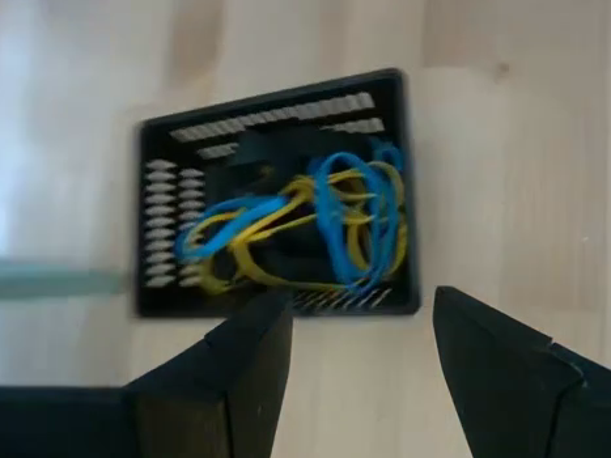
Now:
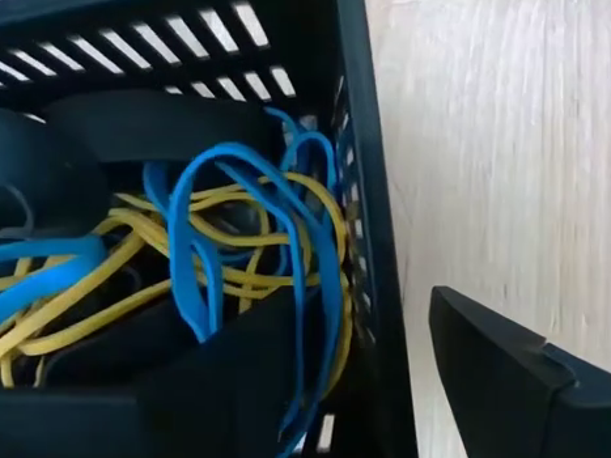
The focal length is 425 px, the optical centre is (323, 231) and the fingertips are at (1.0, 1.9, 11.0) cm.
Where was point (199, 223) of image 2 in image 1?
[332, 187]
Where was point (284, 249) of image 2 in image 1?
[372, 201]
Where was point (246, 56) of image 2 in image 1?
[361, 113]
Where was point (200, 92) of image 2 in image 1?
[337, 128]
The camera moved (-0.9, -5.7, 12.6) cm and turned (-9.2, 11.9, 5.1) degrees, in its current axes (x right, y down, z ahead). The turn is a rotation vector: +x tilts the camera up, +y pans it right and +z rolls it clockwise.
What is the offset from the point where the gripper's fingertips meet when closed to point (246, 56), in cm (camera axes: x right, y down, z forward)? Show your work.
Match in image 1: (361, 113)
Lens distortion: too large to triangulate
Depth by eye ~ 9.7 cm
Right of the camera = (x - centre x) * depth / focal length = (246 - 323) * 9.7 / 425 = -1.8 cm
Down from the camera = (y - centre y) * depth / focal length = (56 - 231) * 9.7 / 425 = -4.0 cm
Offset = (right, down, depth) - fingertips = (-1.8, -4.0, 9.7) - (1.0, 1.9, 11.0) = (-2.8, -5.9, -1.3) cm
If I closed now, would that point be between the fingertips? no
